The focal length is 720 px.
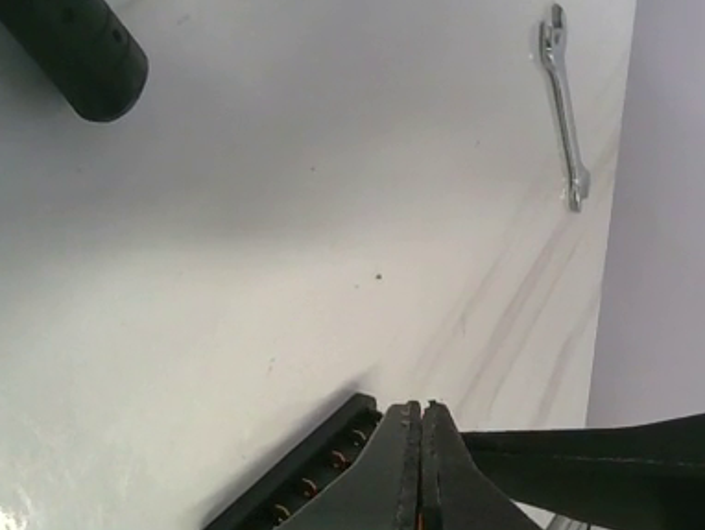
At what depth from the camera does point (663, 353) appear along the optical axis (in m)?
0.694

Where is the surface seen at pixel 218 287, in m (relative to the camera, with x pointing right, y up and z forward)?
(-0.037, -0.007, 0.207)

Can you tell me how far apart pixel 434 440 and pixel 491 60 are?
0.927 feet

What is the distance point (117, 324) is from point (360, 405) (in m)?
0.121

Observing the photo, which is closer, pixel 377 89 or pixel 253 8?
pixel 253 8

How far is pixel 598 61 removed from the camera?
1.790 feet

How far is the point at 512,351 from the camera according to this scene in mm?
455

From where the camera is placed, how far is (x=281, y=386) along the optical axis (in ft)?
0.785

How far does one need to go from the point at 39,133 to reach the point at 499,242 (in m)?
0.290

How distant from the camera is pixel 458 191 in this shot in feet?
1.132

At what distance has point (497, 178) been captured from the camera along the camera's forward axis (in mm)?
388

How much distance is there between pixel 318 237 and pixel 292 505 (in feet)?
0.290

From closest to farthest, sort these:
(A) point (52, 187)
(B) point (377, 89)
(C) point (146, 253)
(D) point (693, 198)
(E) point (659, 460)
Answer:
(E) point (659, 460) < (A) point (52, 187) < (C) point (146, 253) < (B) point (377, 89) < (D) point (693, 198)

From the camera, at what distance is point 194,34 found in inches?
7.44

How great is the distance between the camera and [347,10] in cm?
24.5

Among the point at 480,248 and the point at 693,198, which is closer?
the point at 480,248

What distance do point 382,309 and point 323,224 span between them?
0.060m

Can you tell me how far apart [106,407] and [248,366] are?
0.173ft

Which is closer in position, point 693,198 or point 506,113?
point 506,113

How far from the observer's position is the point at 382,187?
281 millimetres

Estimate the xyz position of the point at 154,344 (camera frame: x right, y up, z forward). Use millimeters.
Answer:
(-50, -21, 189)

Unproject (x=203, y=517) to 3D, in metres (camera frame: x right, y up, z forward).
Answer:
(-0.044, -0.075, 0.213)

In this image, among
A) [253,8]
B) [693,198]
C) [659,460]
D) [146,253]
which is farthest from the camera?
[693,198]
